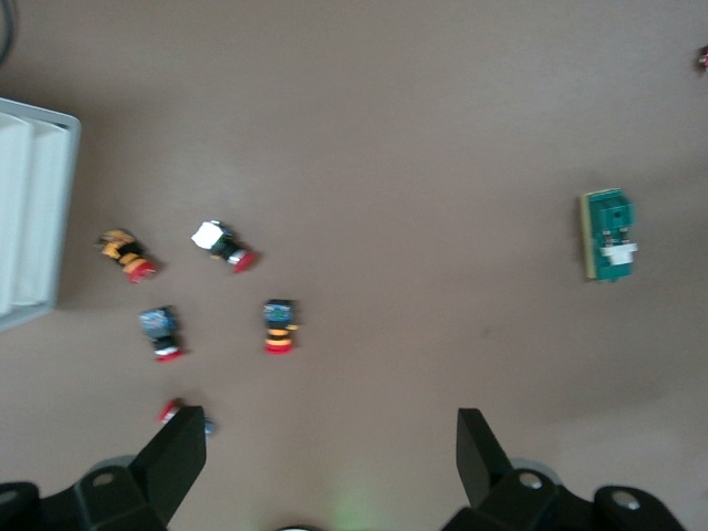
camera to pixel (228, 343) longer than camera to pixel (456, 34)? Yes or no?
Yes
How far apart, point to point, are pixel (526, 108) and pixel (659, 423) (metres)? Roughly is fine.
Somewhere around 0.52 m.
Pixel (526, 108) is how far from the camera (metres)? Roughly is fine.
Pixel (526, 108) sits about 0.57 m away.
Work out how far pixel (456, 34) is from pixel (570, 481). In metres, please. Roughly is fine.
That's roughly 0.69 m.
